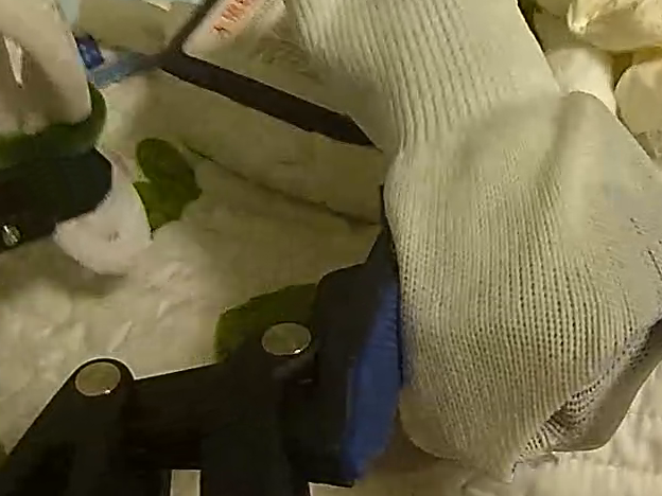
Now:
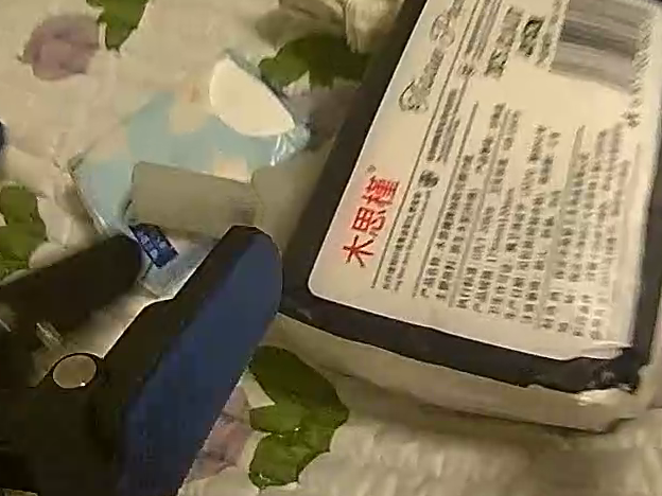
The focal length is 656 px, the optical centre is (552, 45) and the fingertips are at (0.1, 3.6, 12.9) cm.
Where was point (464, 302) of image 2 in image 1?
[279, 66]
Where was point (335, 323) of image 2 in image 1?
[191, 73]
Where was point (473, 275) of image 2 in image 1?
[290, 51]
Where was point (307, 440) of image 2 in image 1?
[164, 209]
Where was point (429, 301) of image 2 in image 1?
[256, 62]
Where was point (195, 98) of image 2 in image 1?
out of view
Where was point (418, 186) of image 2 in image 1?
out of view
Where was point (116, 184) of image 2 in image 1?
[68, 10]
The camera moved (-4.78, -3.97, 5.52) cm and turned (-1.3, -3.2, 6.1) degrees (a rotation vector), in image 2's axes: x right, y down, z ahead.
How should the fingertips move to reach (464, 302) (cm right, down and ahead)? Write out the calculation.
Match in image 1: (279, 66)
Lens distortion: large, but it has little effect on this depth
Corrected for the turn = (279, 66) rotated by (1.3, 3.2, -6.1) degrees = (324, 77)
Disparity in y = 77 - 302 = -225 px
Pixels from centre = 77 - 45 = 32 px
Depth = (focal length × move down - pixels from centre × move ahead) / disparity = (656 × (-3.97) - 32 × 5.52) / (-225) = (-2604.32 - 176.64) / (-225) = -2780.96 / (-225) = 12.4 cm
Right of the camera ≈ -1.8 cm
Down from the camera ≈ 5.2 cm
Offset = (right, down, depth) - fingertips = (-1.8, 5.2, 12.4) - (0.1, 3.6, 12.9) = (-1.9, 1.6, -0.5) cm
Between the fingers? maybe
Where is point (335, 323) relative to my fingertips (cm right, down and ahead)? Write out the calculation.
Match in image 1: (191, 73)
Lens distortion: too large to triangulate
Estimated depth ≈ 11.5 cm
Right of the camera ≈ -4.2 cm
Down from the camera ≈ 5.4 cm
Offset = (right, down, depth) - fingertips = (-4.2, 5.4, 11.5) - (0.1, 3.6, 12.9) = (-4.3, 1.8, -1.4) cm
Between the fingers? maybe
